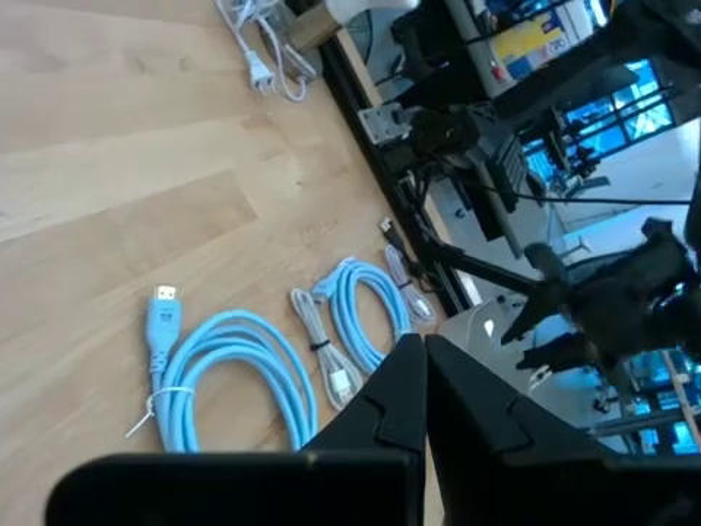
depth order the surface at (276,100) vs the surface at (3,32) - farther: The surface at (276,100)
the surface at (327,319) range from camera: 46.2 cm
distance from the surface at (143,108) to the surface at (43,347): 20.0 cm
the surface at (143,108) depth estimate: 37.0 cm
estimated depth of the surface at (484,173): 99.4 cm
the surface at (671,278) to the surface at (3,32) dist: 58.5 cm
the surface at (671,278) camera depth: 46.3 cm
